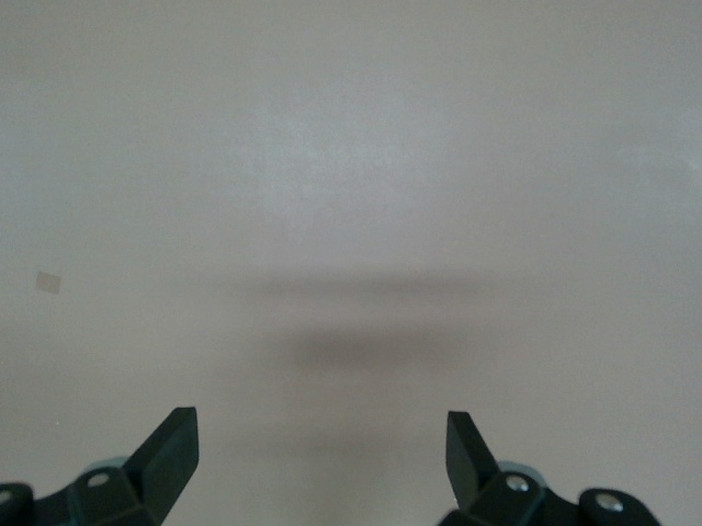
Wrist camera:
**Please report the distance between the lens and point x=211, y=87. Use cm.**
52 cm

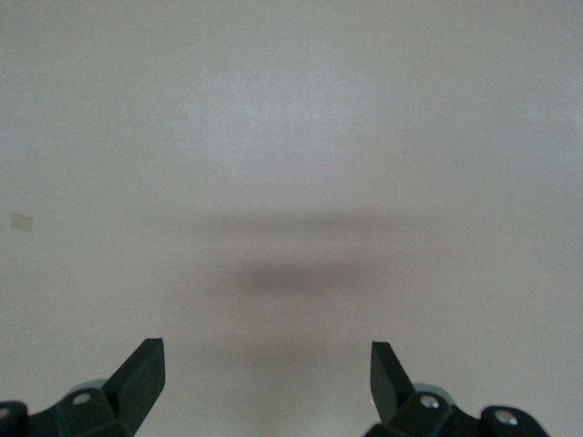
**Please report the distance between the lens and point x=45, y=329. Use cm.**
55 cm

